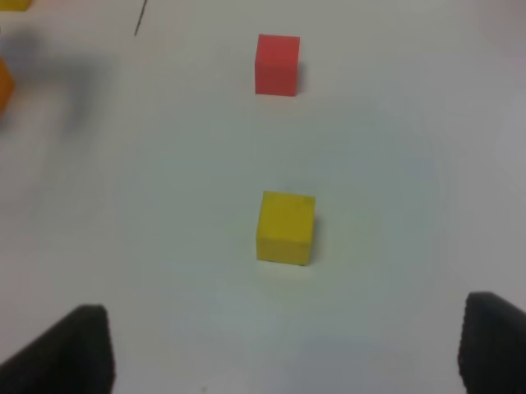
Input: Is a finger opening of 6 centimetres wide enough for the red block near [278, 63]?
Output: yes
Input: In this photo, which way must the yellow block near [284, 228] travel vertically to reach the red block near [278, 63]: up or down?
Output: up
